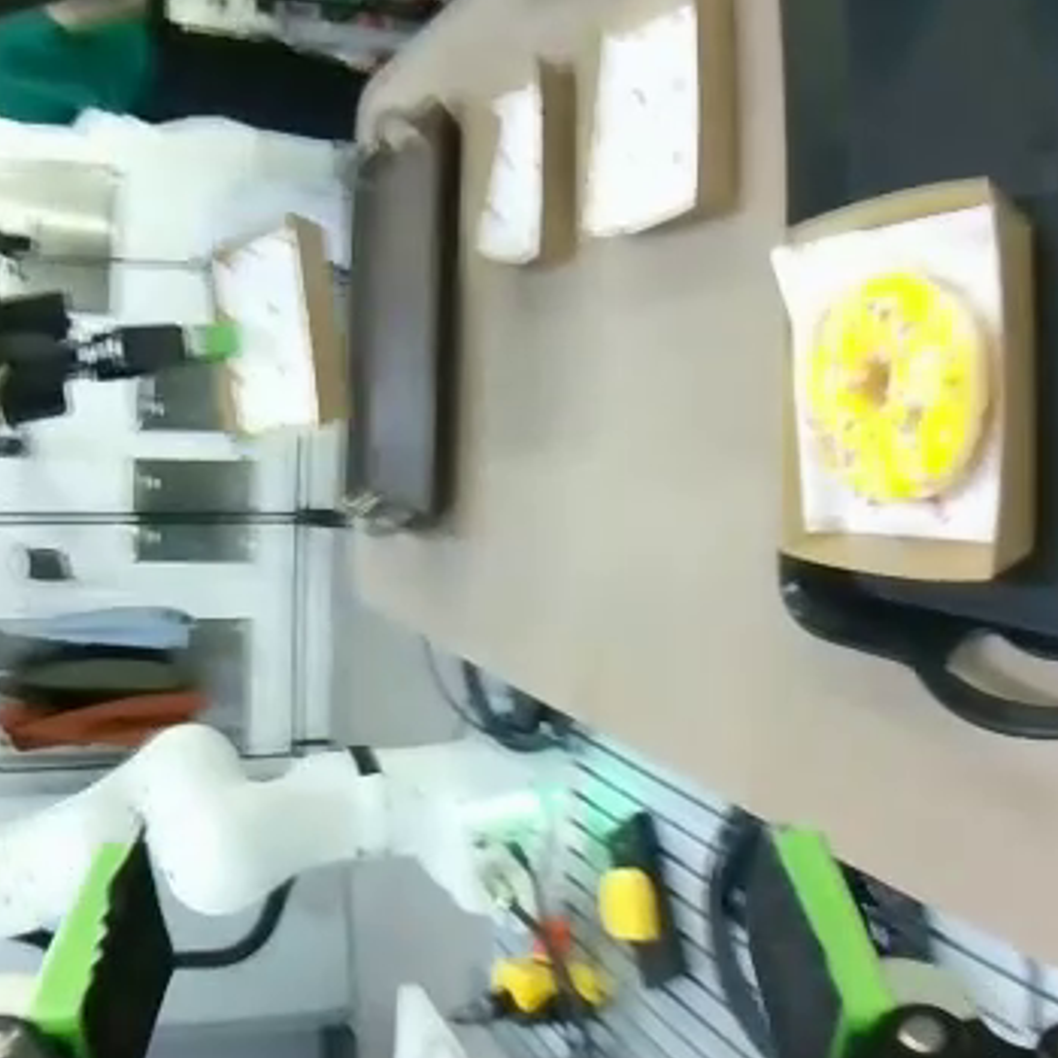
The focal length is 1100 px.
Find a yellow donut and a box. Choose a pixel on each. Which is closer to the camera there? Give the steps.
Yellow donut: pixel (898, 362), depth ≈ 39.7 cm
Box: pixel (271, 283), depth ≈ 72.6 cm
Depths: 39.7 < 72.6
Answer: yellow donut
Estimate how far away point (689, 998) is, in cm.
84.9
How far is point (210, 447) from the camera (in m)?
4.32
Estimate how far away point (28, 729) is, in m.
4.01
